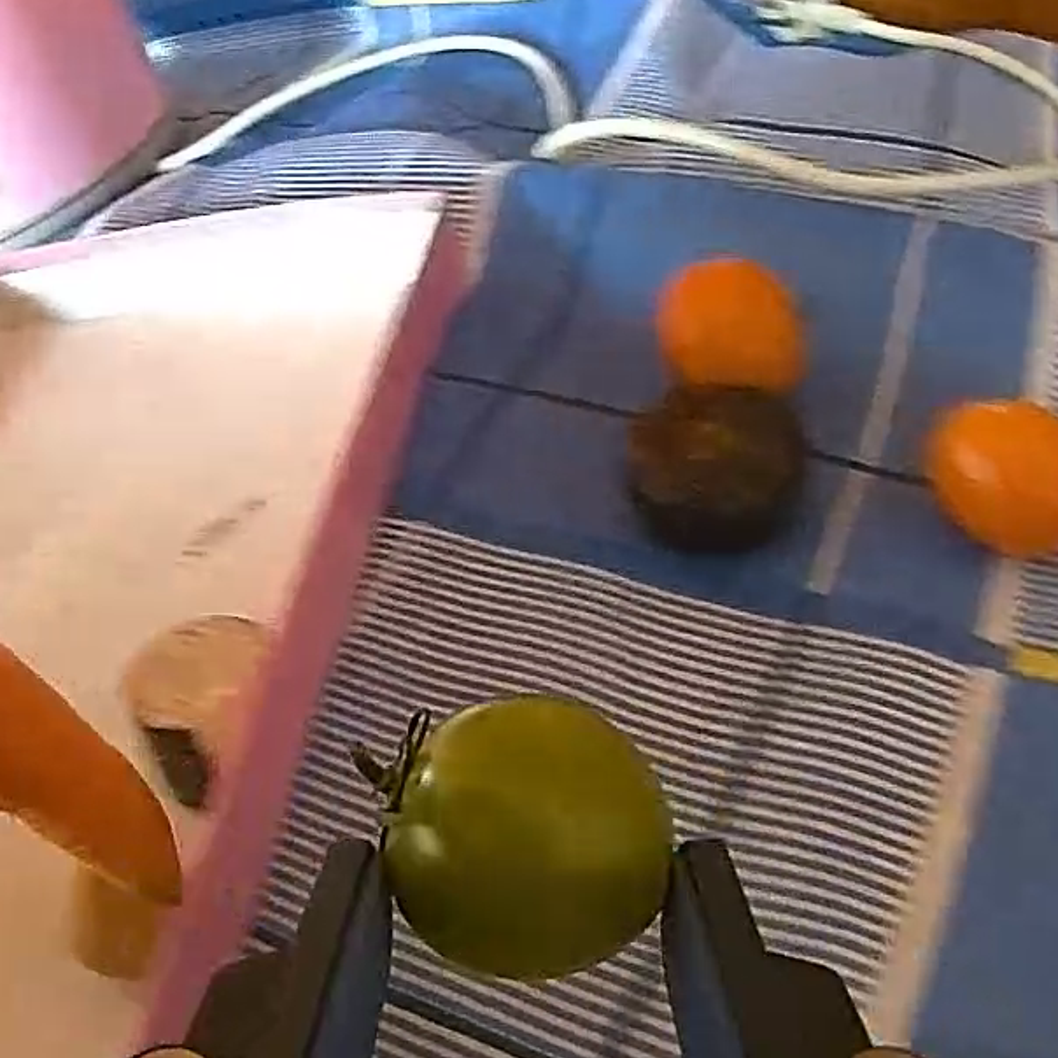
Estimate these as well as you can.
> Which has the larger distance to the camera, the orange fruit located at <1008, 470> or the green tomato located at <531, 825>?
The orange fruit is deeper.
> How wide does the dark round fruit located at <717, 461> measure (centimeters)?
Something like 3.8cm.
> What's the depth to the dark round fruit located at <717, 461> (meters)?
Somewhere near 0.227m.
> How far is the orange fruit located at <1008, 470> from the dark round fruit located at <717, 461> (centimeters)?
Best guess: 6.2cm.
